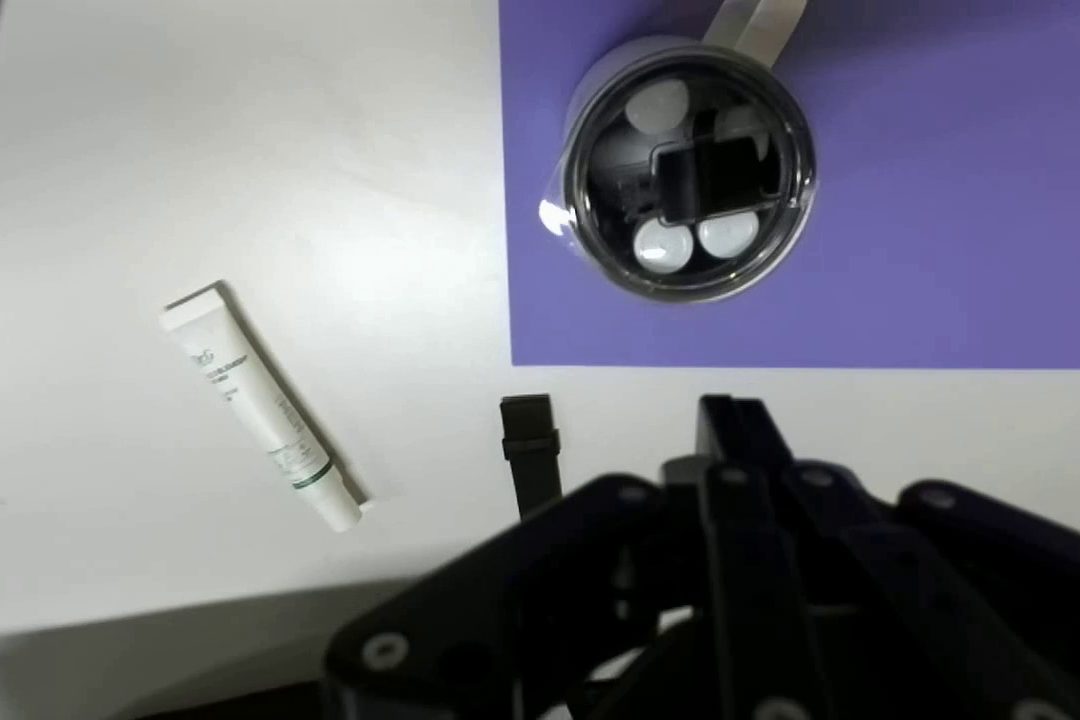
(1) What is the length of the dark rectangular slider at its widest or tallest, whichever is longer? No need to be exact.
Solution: 36 mm.
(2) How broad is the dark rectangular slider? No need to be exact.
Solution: 24 mm.
